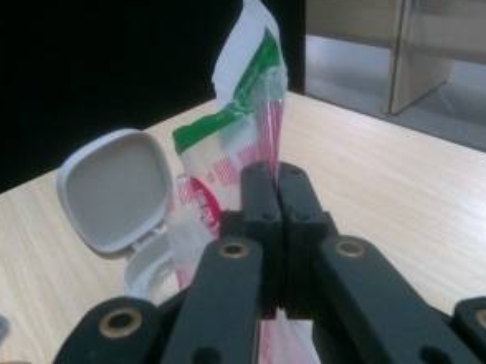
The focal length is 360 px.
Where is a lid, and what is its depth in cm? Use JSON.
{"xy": [113, 179], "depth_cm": 23.0}
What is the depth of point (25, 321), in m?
0.332
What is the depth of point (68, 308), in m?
0.338
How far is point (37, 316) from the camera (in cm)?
33.5
